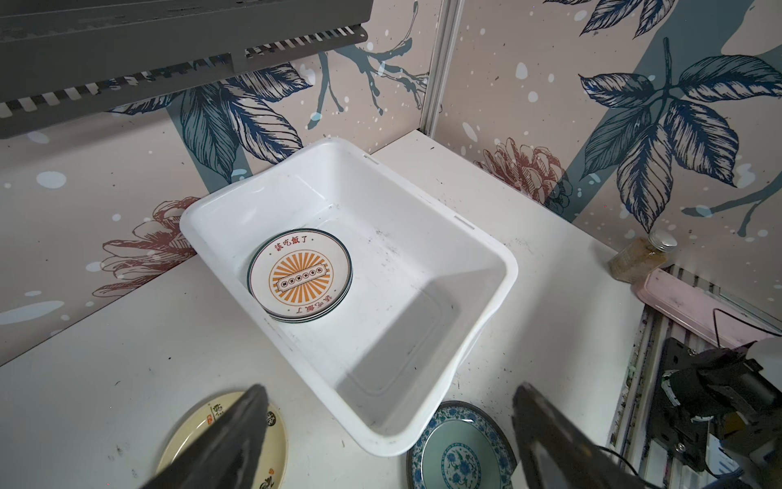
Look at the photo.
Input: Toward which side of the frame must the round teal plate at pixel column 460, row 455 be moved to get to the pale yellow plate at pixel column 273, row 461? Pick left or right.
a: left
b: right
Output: a: left
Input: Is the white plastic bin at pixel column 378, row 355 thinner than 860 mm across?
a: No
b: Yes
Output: b: Yes
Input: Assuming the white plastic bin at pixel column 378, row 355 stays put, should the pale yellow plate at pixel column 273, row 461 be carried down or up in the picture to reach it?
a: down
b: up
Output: b: up
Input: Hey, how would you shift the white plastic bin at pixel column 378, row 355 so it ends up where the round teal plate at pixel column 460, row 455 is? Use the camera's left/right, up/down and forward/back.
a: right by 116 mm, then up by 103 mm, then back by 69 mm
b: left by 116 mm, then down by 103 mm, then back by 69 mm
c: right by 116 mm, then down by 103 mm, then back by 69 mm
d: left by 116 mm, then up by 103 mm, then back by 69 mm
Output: c: right by 116 mm, then down by 103 mm, then back by 69 mm
